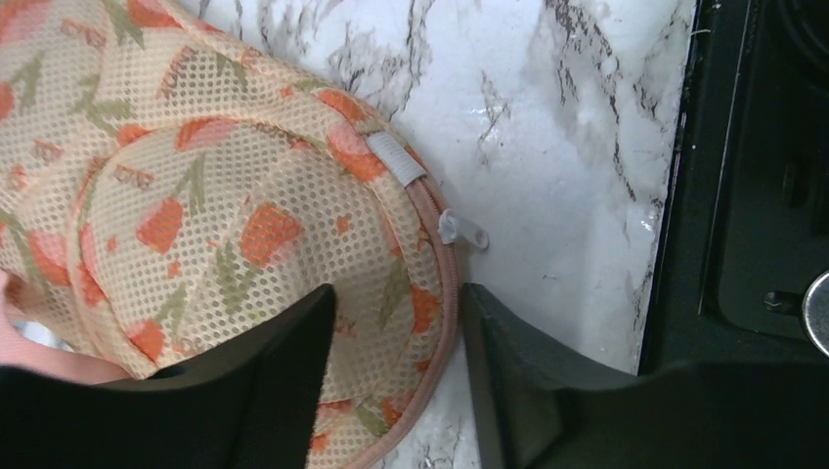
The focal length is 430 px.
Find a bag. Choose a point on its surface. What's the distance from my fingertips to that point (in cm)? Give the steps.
Where the fingertips would meet: at (397, 292), depth: about 14.9 cm
Bag: at (217, 188), depth: about 15.1 cm
Forward = object depth - fingertip depth = 15.1 - 14.9 = 0.2 cm
Right of the fingertips: about -6.4 cm
Down from the fingertips: about -3.7 cm
Straight-line distance = sqrt(forward^2 + right^2 + down^2) = sqrt(0.2^2 + (-6.4)^2 + (-3.7)^2) = 7.4 cm
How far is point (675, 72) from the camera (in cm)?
13.5
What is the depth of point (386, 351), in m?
0.15
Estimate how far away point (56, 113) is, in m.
0.17
